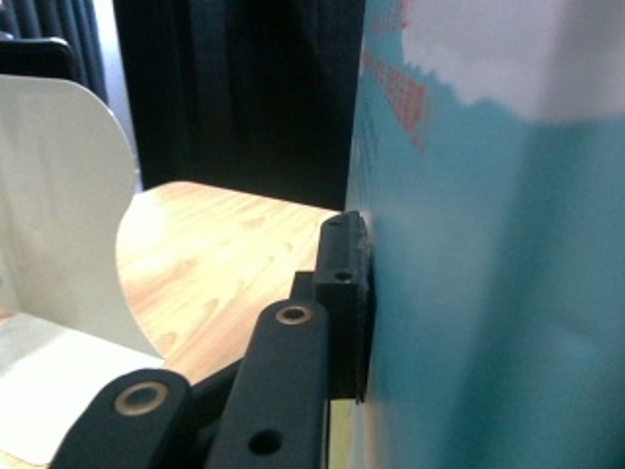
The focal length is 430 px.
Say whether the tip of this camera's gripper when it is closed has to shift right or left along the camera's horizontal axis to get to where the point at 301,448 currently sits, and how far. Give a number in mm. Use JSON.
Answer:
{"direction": "left", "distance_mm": 20}

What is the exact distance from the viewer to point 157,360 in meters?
0.291

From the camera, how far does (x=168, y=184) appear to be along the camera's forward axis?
24.27 inches

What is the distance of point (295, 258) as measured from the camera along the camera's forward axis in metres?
0.424

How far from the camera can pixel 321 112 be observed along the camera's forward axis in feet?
4.218

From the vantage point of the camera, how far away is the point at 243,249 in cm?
44.0

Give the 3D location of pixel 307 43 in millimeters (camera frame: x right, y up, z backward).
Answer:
(-12, 554, -1235)

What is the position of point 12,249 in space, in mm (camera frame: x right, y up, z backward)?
(-208, -10, -311)

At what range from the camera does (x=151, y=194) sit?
1.912ft

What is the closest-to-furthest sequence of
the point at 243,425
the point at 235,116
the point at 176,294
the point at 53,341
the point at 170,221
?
the point at 243,425 < the point at 53,341 < the point at 176,294 < the point at 170,221 < the point at 235,116

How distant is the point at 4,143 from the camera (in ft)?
0.887

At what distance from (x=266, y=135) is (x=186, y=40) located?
0.361m

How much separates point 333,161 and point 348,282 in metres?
1.254

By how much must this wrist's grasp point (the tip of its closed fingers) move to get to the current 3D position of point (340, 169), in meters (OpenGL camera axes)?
(0.072, 0.211, -1.204)

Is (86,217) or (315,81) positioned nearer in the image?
(86,217)

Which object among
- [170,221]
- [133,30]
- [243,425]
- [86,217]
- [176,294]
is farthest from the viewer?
[133,30]

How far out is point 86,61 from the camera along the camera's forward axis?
2.023 meters

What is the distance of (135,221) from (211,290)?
0.600 feet

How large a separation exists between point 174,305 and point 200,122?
3.814ft

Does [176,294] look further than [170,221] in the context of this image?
No

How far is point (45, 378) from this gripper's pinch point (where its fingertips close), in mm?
259

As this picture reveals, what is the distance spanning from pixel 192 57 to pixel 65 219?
1203 millimetres

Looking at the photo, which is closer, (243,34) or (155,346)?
(155,346)

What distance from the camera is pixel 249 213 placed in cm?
52.6

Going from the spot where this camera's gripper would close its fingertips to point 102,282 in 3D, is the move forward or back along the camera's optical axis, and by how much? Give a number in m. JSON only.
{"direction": "forward", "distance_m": 0.173}

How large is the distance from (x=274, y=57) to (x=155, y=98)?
0.379 m

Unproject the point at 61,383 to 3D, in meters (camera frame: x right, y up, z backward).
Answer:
(-0.153, -0.092, -0.272)
